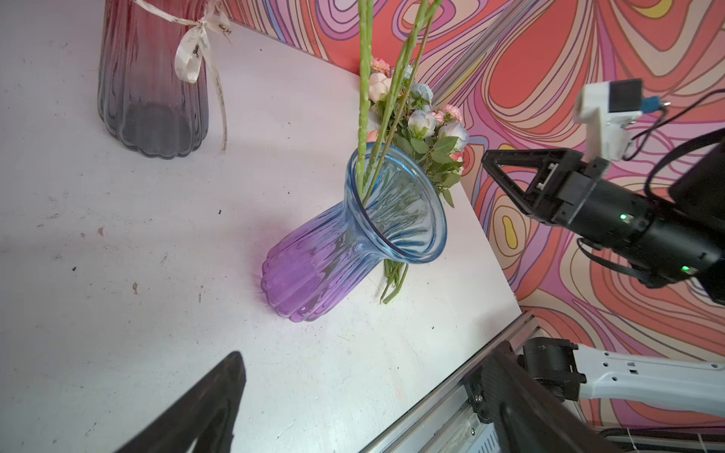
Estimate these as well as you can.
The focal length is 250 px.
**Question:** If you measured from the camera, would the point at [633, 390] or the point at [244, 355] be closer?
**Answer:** The point at [244, 355], I think.

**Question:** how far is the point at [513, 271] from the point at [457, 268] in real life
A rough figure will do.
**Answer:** It comes to 28 cm.

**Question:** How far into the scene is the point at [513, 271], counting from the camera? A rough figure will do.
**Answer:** Roughly 76 cm from the viewpoint.

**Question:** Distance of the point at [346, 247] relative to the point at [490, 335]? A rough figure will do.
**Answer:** Close to 50 cm.

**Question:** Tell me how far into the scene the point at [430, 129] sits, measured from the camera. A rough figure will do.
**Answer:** Roughly 63 cm from the viewpoint.

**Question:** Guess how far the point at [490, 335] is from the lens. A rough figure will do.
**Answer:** Approximately 56 cm.

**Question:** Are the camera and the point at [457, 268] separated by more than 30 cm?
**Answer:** yes

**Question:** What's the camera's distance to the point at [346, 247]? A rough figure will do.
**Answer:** Maybe 22 cm.

